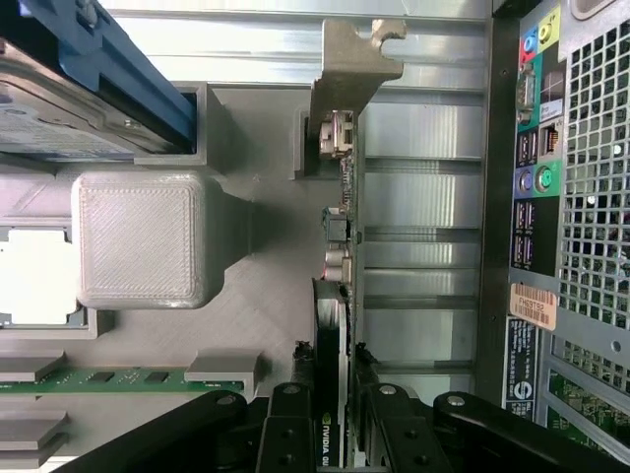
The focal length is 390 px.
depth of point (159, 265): 77mm
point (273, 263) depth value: 221mm
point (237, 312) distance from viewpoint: 222mm
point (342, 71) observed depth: 103mm
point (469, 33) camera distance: 220mm
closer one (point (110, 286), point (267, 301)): point (110, 286)
